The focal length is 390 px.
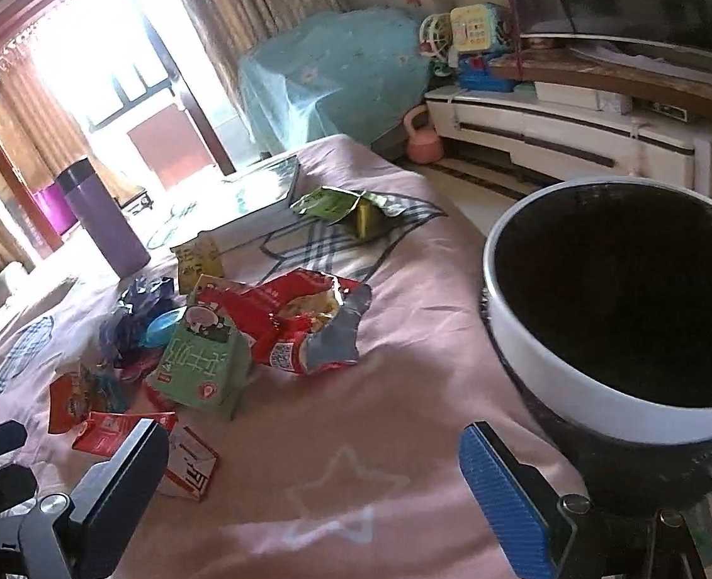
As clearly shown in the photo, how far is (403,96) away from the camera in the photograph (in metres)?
1.510

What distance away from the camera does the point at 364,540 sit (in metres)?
0.137

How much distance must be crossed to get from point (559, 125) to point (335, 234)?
96.1cm

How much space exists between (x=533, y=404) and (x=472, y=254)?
0.466ft

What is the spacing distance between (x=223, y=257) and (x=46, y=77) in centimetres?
374.1

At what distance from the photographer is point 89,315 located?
17.80 inches

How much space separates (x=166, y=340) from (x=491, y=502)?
27.6cm

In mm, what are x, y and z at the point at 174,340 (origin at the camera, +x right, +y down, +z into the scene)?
(-115, 32, 226)

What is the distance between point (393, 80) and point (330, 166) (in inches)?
47.71

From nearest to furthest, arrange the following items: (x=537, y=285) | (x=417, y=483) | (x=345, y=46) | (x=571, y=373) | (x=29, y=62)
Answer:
(x=571, y=373) → (x=417, y=483) → (x=537, y=285) → (x=345, y=46) → (x=29, y=62)

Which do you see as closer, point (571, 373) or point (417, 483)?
point (571, 373)

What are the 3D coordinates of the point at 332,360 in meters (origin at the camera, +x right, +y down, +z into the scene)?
(-0.013, 0.039, 0.212)

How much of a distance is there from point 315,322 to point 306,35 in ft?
6.704

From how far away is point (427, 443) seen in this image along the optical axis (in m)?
0.166

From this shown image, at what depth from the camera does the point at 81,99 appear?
263.8 cm

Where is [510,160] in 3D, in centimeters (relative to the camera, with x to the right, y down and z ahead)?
(56.9, -47.0, 128.9)

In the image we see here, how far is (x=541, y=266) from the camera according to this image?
24.9cm

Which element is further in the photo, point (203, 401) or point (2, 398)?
point (2, 398)

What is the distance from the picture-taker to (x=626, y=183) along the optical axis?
0.741 ft

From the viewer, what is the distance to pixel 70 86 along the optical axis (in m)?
2.489

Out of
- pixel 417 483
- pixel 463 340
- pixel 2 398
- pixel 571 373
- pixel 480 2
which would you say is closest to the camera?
pixel 571 373

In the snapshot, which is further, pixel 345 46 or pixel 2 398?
pixel 345 46

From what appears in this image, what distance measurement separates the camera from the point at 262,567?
137 mm
